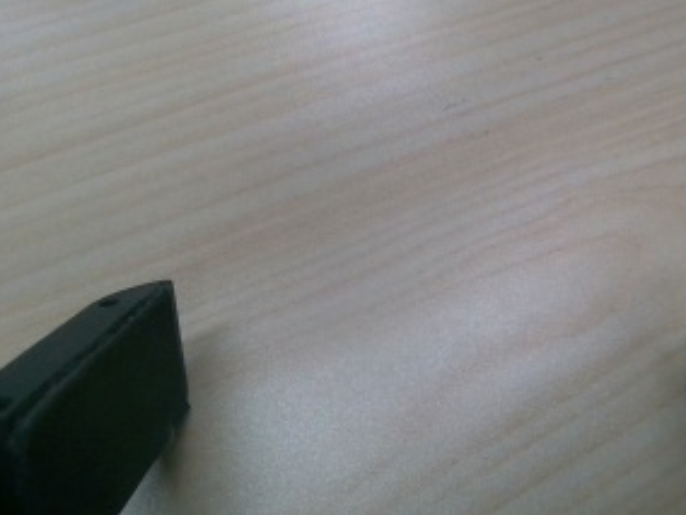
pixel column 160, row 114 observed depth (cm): 13.9
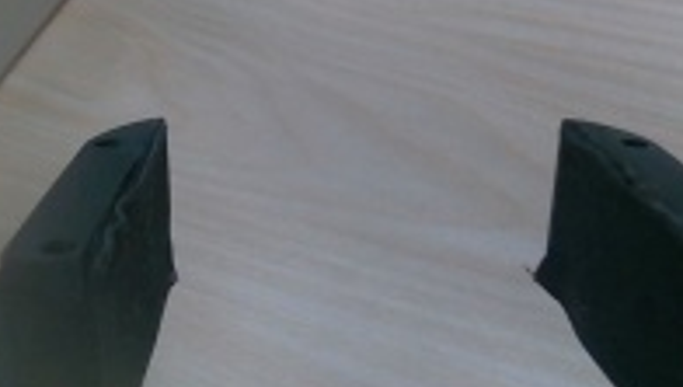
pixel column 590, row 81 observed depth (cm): 20.9
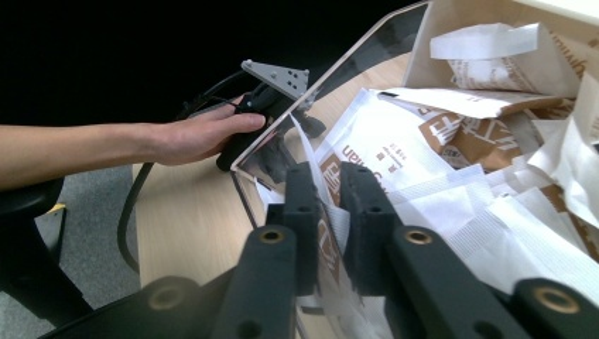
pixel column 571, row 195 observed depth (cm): 8.4
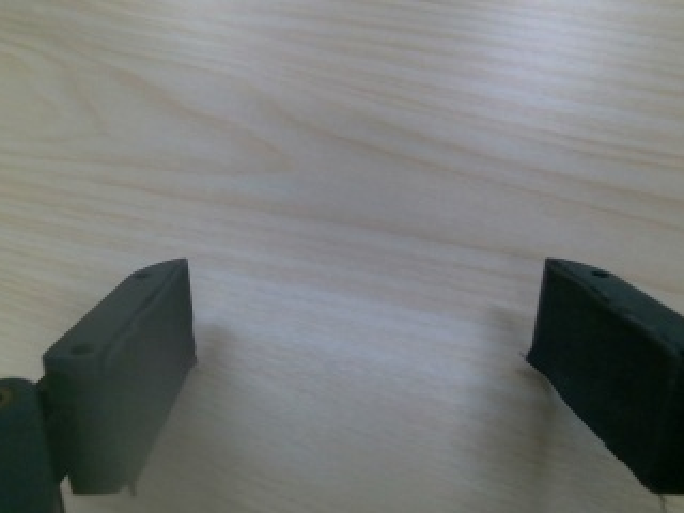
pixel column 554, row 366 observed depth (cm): 9.3
